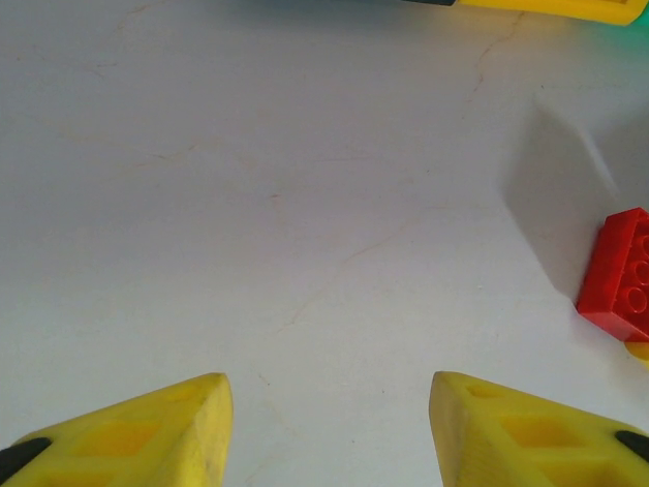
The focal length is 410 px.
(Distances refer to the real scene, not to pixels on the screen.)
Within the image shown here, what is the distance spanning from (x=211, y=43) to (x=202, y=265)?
107 millimetres

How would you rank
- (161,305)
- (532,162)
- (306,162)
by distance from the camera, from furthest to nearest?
(532,162) → (306,162) → (161,305)

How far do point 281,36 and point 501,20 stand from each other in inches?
5.62

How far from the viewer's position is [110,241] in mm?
164

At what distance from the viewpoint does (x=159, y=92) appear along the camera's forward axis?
182 millimetres

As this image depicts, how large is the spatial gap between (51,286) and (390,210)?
14.9cm

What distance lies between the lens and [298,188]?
7.48 inches

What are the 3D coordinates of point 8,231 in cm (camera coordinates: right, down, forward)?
(-12.2, -0.5, 15.5)

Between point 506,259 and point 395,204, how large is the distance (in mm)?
68

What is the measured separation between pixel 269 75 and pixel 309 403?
0.153 meters

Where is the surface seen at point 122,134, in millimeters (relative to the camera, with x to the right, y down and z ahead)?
(-87, -47, 174)

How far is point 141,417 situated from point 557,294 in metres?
0.215

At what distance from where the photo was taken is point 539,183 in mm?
230

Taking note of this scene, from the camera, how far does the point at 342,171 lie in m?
0.198

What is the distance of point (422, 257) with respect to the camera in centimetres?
20.0

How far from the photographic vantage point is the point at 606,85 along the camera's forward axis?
262 millimetres

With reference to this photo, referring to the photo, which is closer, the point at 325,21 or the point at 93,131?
the point at 93,131

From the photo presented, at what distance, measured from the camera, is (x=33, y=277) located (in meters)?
0.154

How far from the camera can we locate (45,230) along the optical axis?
0.519ft

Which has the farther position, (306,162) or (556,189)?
(556,189)

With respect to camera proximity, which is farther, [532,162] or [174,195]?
[532,162]

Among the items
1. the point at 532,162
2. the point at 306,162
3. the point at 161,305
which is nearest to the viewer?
the point at 161,305

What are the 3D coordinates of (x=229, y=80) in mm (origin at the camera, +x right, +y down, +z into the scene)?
(-45, -78, 192)
